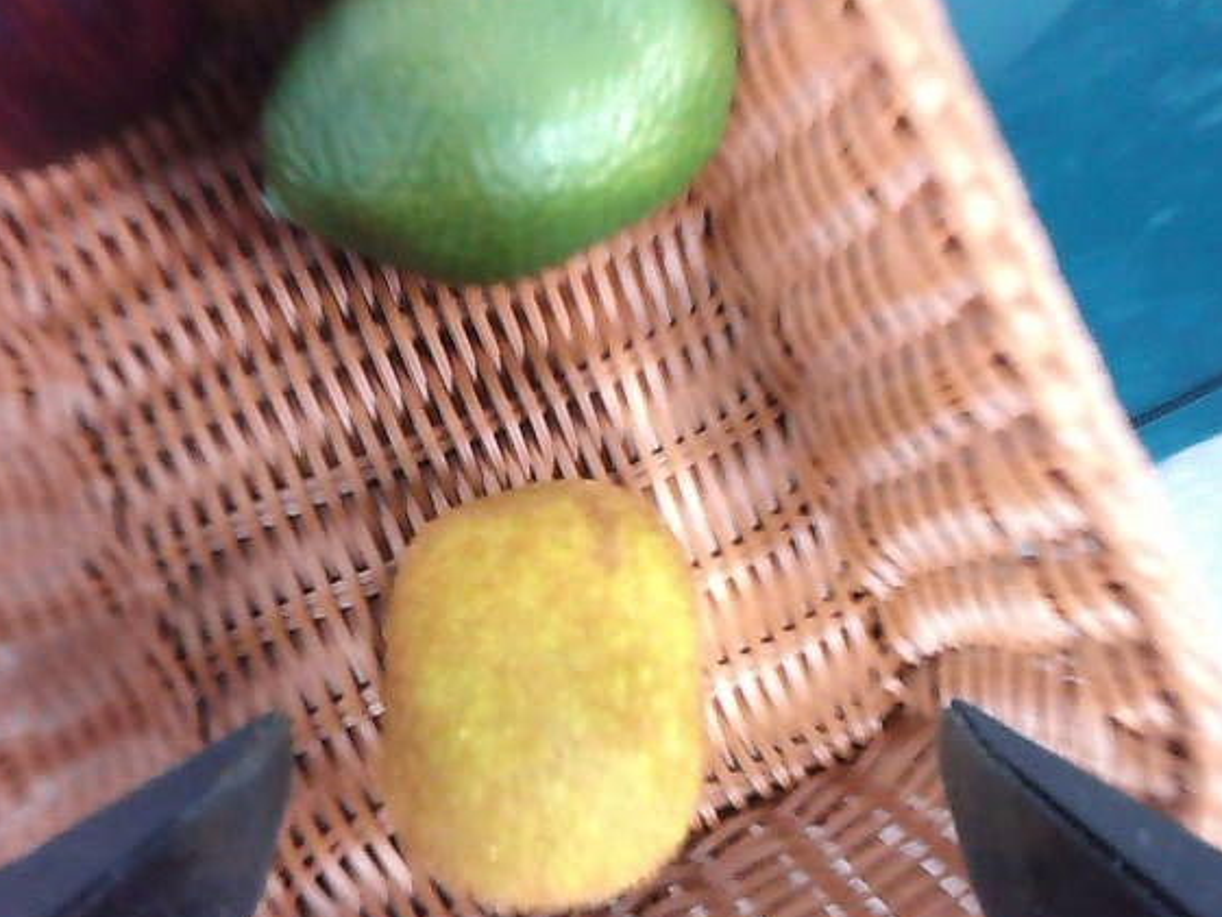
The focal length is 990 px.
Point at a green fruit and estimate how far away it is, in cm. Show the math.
Location: (499, 116)
Opposite edges: (262, 129), (724, 129)
Size in pixels = 724 − 262 = 462 px
Actual size ≈ 7.7 cm
Distance = focal length × actual size ÷ size in pixels = 990 × 7.7 ÷ 462 = 16.5 cm
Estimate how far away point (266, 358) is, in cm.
19.5
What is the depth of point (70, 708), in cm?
16.8
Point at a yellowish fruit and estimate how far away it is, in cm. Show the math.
Location: (543, 689)
Opposite edges: (542, 482), (542, 913)
Size in pixels = 913 − 482 = 431 px
Actual size ≈ 6.7 cm
Distance = focal length × actual size ÷ size in pixels = 990 × 6.7 ÷ 431 = 15.4 cm
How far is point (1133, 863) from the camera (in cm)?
8.4
